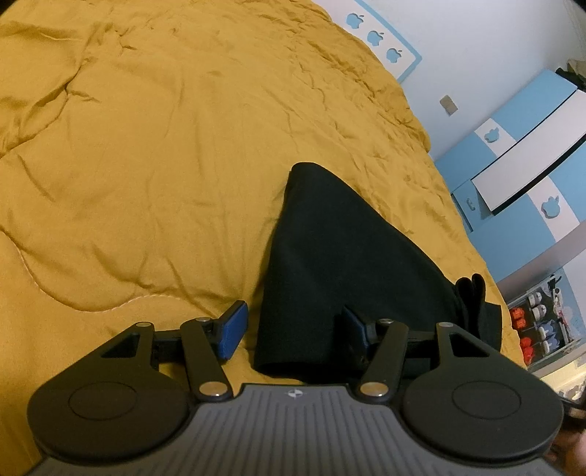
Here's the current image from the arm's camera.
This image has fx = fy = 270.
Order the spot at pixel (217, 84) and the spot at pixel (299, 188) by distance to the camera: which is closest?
Checking the spot at pixel (217, 84) against the spot at pixel (299, 188), the one with less depth is the spot at pixel (299, 188).
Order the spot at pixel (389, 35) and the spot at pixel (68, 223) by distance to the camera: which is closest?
Checking the spot at pixel (389, 35) against the spot at pixel (68, 223), the one with less depth is the spot at pixel (68, 223).
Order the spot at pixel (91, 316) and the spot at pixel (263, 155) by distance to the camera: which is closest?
Checking the spot at pixel (91, 316) against the spot at pixel (263, 155), the one with less depth is the spot at pixel (91, 316).
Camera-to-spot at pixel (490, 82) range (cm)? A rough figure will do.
The spot at pixel (490, 82) is at a depth of 150 cm.
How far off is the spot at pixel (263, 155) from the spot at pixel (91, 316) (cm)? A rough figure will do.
The spot at pixel (91, 316) and the spot at pixel (263, 155) sit about 19 cm from each other.
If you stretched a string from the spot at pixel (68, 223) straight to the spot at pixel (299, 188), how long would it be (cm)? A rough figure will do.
The direct distance between the spot at pixel (68, 223) and the spot at pixel (299, 188) works out to 16 cm.
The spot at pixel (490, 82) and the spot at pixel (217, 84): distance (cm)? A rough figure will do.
The real-world distance between the spot at pixel (490, 82) and the spot at pixel (217, 84) is approximately 237 cm.
